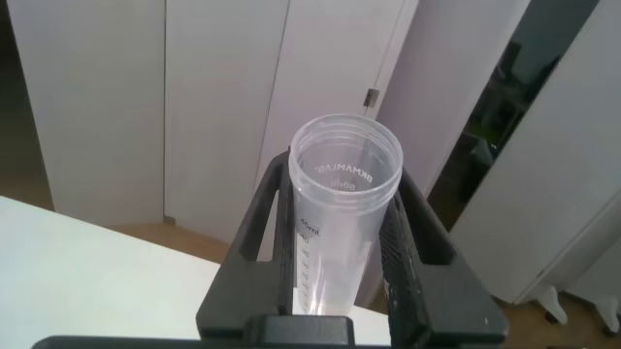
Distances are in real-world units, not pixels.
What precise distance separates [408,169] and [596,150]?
0.667 m

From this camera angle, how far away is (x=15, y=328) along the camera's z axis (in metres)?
0.320

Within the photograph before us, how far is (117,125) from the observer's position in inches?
44.59

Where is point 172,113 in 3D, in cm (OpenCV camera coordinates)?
(-50.2, -23.7, 116.0)

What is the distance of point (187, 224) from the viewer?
1.423m

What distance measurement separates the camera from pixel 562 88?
101.3 centimetres

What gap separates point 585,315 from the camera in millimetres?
1509

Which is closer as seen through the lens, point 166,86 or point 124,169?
point 166,86

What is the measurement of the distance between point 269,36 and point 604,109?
3.547 ft

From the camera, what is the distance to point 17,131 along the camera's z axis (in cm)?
176.6

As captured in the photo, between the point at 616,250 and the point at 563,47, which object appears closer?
the point at 563,47

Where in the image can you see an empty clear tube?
(340, 208)

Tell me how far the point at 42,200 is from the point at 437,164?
1.656 m

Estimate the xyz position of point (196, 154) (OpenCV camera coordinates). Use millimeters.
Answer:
(-435, -91, 1226)

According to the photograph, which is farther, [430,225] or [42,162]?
[42,162]

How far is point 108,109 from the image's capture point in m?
1.091

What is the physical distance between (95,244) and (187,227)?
1.054 meters

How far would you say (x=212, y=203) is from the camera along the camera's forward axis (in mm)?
1327
